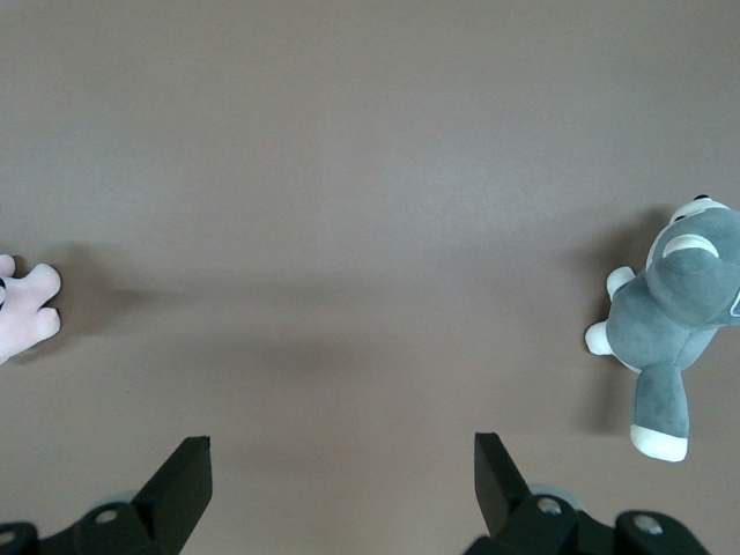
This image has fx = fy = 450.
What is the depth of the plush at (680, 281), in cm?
46.7
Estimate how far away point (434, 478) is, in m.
0.584
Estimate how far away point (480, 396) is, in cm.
57.1
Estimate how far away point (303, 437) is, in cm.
58.4
